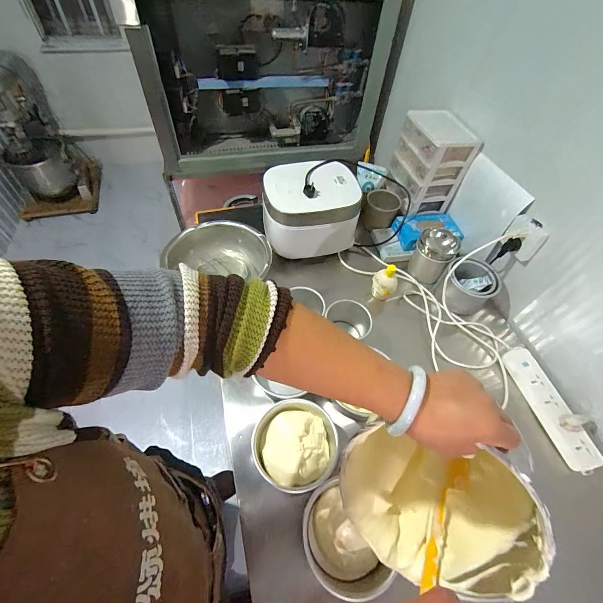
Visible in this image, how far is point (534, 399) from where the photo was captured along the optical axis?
0.69m

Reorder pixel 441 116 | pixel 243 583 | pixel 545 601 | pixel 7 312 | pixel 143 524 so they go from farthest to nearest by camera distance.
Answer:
pixel 243 583, pixel 441 116, pixel 545 601, pixel 143 524, pixel 7 312

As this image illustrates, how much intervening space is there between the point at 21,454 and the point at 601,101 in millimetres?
1489

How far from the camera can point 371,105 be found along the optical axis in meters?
1.19

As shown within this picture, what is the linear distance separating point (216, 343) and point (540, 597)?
0.94 metres

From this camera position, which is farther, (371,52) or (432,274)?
(371,52)

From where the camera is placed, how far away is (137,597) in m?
0.25

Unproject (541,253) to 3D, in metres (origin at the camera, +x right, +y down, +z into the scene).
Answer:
(0.572, -0.115, 0.739)

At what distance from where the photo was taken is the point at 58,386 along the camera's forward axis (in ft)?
0.71

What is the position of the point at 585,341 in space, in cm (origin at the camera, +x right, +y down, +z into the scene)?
(63.1, 8.9, 68.9)

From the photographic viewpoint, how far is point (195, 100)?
3.713ft

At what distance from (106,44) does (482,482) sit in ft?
8.54

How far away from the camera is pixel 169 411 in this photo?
4.256 ft

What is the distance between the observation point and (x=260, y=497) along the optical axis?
0.75m

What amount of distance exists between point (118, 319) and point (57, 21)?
2639 millimetres

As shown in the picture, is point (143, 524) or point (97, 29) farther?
point (97, 29)

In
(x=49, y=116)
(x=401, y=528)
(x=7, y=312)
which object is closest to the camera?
(x=7, y=312)

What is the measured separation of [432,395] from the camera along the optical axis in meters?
0.32

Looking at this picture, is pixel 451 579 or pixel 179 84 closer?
pixel 451 579

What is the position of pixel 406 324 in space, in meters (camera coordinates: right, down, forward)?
(0.292, 0.065, 0.865)

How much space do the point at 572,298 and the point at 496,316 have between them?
18.5cm

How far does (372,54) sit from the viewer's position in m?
1.08

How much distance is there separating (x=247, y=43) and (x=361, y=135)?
0.52 meters
